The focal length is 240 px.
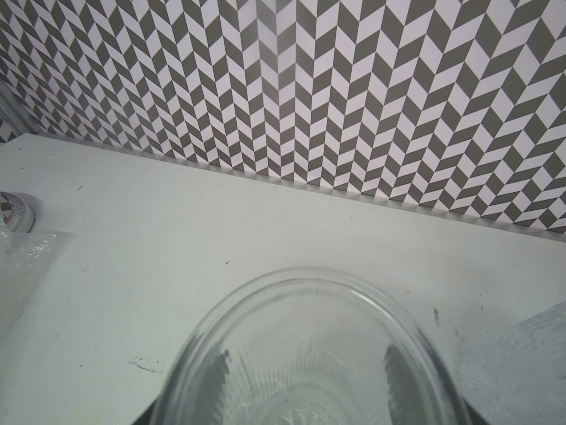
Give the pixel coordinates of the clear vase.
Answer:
(309, 279)

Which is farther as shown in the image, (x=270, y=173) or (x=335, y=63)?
(x=270, y=173)

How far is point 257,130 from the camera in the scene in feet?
1.276

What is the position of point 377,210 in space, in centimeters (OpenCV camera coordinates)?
(14.5, -0.3, 36.6)

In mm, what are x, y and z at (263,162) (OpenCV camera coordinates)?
(-35, -82, 425)

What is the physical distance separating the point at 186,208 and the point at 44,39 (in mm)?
336

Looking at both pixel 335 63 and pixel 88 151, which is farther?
pixel 88 151

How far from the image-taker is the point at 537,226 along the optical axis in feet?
1.198

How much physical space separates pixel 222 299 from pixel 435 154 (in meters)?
0.340

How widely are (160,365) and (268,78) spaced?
13.45 inches

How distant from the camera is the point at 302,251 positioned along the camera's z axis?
0.326 m

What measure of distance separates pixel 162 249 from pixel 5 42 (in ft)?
1.455

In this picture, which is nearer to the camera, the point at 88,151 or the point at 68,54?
the point at 68,54

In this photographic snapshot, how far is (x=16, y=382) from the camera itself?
20.9 centimetres

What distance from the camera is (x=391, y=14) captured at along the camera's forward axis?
260 mm

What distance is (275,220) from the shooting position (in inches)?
14.31

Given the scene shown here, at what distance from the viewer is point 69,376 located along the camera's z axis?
213 mm

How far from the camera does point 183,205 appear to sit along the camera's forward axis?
0.375 m
